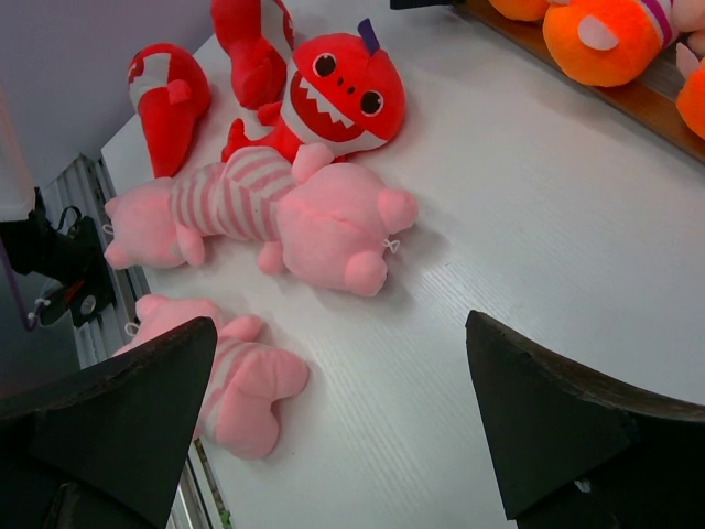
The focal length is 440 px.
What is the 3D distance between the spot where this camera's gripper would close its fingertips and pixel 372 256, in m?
0.21

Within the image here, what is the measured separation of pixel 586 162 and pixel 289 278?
294mm

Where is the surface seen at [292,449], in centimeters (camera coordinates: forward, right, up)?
(37.4, -5.4, -15.6)

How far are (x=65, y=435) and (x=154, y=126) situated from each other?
0.60 m

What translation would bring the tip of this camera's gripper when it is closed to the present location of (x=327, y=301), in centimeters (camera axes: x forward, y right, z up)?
(27.0, -2.1, -1.3)

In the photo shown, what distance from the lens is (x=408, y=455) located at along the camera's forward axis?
328mm

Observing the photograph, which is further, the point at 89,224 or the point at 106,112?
the point at 106,112

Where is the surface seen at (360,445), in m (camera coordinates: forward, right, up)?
(0.348, 0.005, -0.143)

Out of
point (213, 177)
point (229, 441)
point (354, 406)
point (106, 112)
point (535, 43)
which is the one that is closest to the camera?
point (229, 441)

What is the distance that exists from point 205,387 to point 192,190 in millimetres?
370

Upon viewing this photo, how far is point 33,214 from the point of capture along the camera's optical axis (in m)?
0.53

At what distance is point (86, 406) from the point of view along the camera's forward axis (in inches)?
3.05

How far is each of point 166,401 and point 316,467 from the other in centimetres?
28.0

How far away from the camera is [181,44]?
2.549 ft

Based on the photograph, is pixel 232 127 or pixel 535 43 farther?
pixel 232 127

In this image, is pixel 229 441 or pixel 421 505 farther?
pixel 229 441

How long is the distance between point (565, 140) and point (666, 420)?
369 mm

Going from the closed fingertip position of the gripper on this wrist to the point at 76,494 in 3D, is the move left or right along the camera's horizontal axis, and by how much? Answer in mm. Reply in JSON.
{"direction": "left", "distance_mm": 43}

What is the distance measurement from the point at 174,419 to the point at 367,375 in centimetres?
26.7

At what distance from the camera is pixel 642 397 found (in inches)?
3.04

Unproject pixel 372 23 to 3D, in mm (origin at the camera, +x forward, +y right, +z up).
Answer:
(561, 23, 317)

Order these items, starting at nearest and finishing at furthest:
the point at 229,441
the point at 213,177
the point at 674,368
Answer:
1. the point at 674,368
2. the point at 229,441
3. the point at 213,177

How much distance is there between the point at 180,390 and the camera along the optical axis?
0.12m

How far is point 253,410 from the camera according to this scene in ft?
1.15

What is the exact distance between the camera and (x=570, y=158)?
364mm

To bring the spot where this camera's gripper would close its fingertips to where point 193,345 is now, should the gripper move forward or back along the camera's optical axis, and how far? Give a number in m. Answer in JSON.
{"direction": "back", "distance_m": 0.022}

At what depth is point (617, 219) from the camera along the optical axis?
32.6 cm
